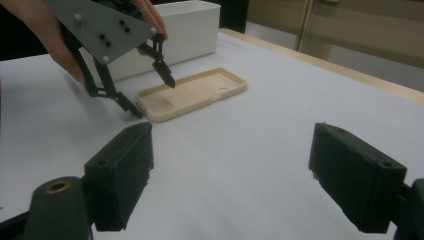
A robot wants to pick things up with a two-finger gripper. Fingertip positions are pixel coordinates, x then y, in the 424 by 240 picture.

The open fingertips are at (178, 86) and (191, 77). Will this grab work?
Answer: No

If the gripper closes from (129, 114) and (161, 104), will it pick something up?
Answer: No

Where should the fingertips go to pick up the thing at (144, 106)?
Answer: [[201, 94], [217, 108]]

